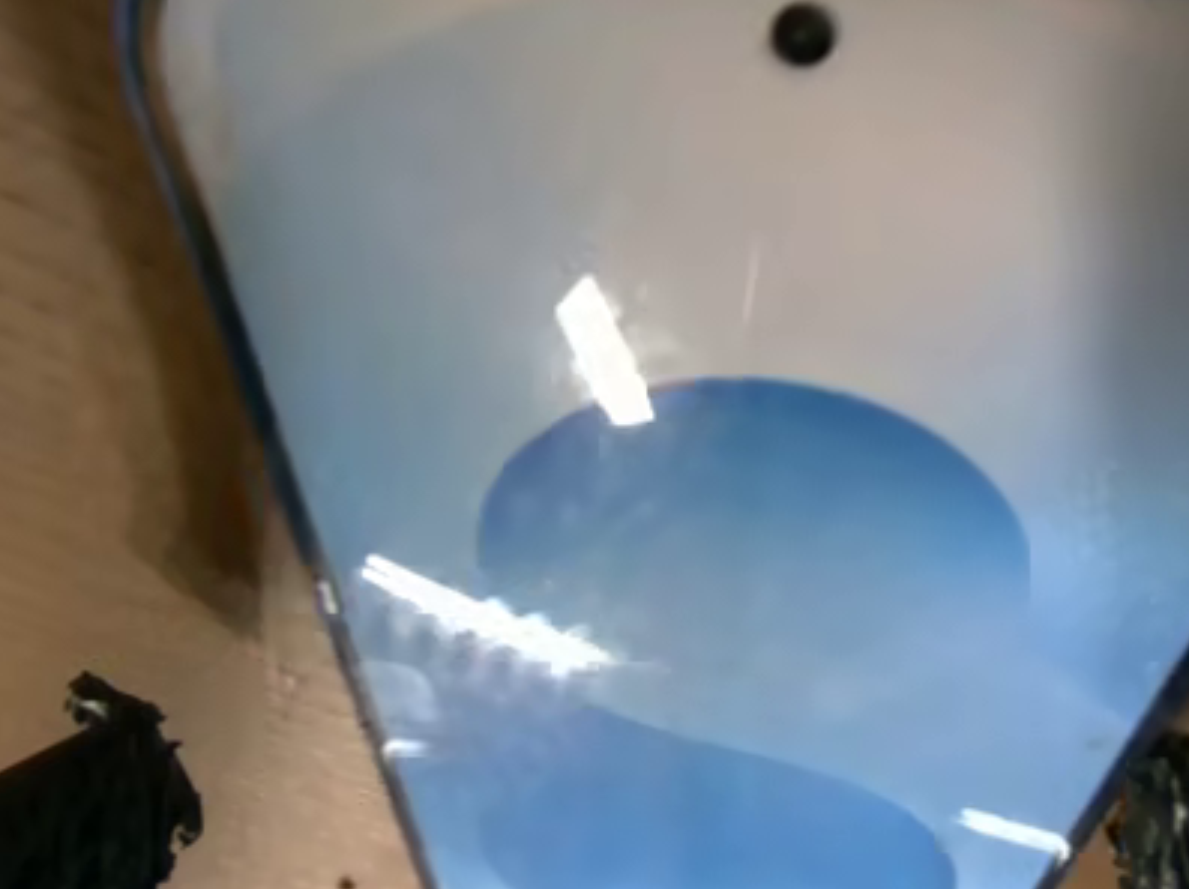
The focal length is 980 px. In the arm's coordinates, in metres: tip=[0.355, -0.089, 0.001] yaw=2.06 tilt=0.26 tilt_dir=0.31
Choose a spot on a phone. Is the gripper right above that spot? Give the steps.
Phone: pixel (831, 270)
Going straight down, the gripper lands at: (647, 739)
Error right in the picture ≈ 0.011 m
Error up in the picture ≈ 0.055 m
Picture right, in the arm's axes = (cos(yaw), sin(yaw)) = (cos(2.06), sin(2.06)) = (-0.470, 0.883)
Picture up, in the arm's axes = (-sin(yaw), cos(yaw)) = (-0.883, -0.470)
Move = error right × picture right + error up × picture up = 0.011 × (-0.470, 0.883) + 0.055 × (-0.883, -0.470) = (-0.054, -0.016) m
New position = tip + move = (0.355, -0.089) + (-0.054, -0.016) = (0.301, -0.105) m
Length of the move = √((-0.054)² + (-0.016)²) = 0.056 m
Lined up (within 0.02 m)? 0.056 ≥ 0.02, so no
